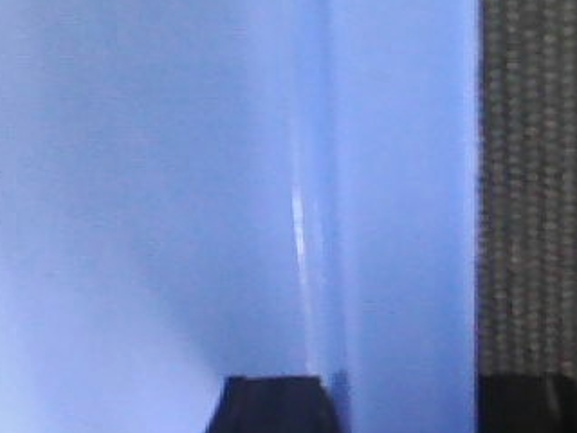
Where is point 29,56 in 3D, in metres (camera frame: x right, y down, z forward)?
(-0.034, -0.021, 0.121)

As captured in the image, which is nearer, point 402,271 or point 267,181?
point 402,271

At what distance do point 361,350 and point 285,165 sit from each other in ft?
0.106

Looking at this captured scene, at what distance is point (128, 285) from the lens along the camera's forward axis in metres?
0.128

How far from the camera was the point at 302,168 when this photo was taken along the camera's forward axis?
0.373 feet

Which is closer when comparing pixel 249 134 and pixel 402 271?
pixel 402 271

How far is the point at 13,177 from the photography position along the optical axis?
126 mm

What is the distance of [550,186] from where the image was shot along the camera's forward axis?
120 mm

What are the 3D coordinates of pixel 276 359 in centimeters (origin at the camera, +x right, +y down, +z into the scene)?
(-0.2, 2.0, 12.2)

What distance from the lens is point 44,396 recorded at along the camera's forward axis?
0.147 m

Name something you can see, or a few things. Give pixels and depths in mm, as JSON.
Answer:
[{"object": "tray", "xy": [49, 156], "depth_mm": 125}]

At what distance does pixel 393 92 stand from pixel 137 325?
0.064 metres

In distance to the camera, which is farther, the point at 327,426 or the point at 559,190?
the point at 559,190

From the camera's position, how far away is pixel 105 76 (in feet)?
0.397

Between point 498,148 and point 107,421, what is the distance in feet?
0.246

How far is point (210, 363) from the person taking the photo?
13.2 cm

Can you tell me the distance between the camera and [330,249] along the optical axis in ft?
0.367
